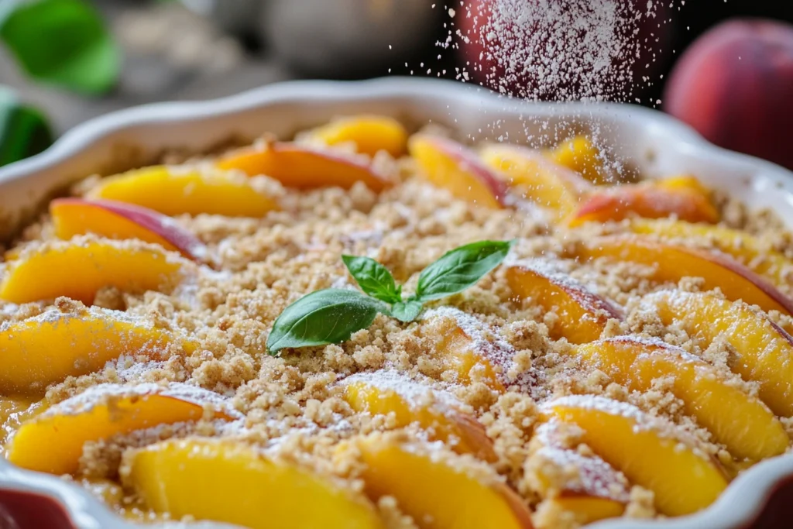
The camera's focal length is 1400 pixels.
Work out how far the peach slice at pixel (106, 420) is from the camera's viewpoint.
About 39.3 centimeters.
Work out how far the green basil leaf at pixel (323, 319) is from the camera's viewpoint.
About 43.2 centimeters.
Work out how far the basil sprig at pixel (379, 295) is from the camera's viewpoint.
About 44.8 centimeters.
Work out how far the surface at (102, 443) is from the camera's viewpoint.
About 39.0 centimeters.
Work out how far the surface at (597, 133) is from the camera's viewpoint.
About 53.3 centimeters.
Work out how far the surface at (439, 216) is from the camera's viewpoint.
About 51.9 centimeters.
